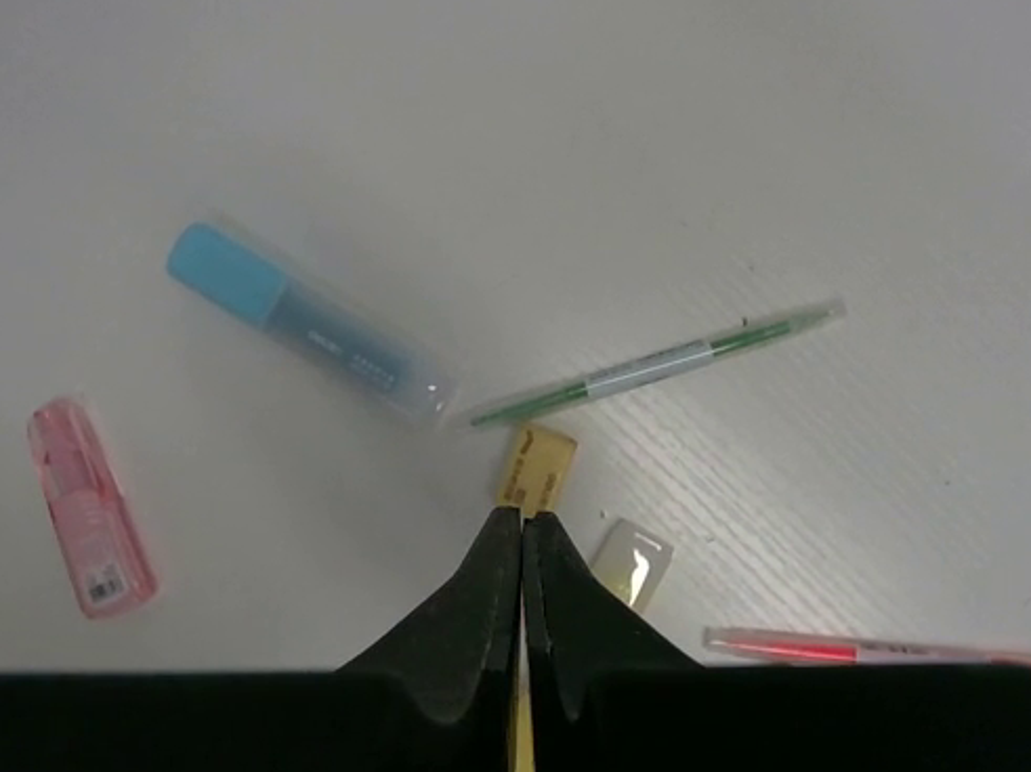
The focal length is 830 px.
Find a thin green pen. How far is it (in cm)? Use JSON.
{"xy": [700, 353], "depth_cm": 30.7}
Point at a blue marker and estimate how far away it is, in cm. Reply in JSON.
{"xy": [211, 263], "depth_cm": 30.7}
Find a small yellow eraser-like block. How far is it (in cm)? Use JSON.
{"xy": [542, 452], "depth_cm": 30.1}
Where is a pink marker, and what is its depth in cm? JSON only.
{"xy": [752, 642], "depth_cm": 30.3}
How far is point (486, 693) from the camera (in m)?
0.07
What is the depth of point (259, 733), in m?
0.03
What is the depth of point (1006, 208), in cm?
30.7
